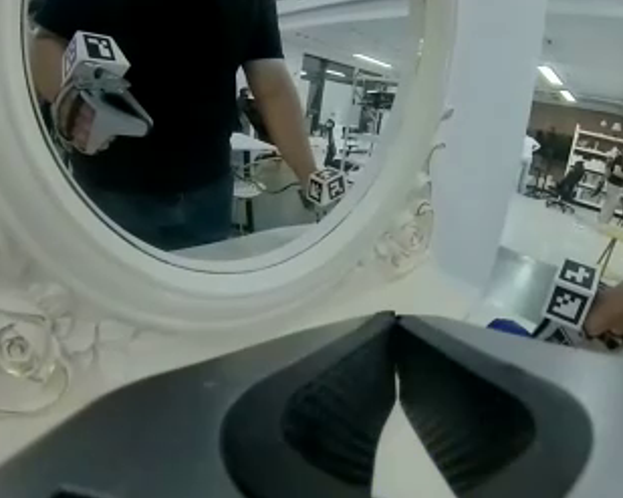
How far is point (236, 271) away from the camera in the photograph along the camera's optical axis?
0.356m

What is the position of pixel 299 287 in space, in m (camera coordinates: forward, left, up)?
(0.381, 0.015, -0.046)

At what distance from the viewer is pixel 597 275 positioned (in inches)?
13.28

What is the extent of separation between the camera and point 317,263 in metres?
0.391

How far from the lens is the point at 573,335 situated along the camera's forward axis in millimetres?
369

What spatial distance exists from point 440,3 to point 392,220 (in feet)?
1.127

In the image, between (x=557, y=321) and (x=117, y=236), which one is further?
(x=557, y=321)

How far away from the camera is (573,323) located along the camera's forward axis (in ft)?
1.156

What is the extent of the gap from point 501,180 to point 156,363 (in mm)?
941

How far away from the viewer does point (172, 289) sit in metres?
0.282

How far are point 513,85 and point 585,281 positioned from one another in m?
0.594

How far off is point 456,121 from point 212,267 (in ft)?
1.497

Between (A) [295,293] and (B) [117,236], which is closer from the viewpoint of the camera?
(B) [117,236]

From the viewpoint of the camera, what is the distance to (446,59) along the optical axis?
0.363 metres

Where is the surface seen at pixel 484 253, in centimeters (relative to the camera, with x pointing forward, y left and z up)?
(94.9, -58.7, -3.8)

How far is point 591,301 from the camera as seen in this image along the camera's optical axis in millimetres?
324

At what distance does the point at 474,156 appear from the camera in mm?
589

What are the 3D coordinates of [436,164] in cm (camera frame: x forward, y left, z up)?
(47.5, -21.2, 14.0)

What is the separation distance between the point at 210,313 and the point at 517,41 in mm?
890

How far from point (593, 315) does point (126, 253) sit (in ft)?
1.827
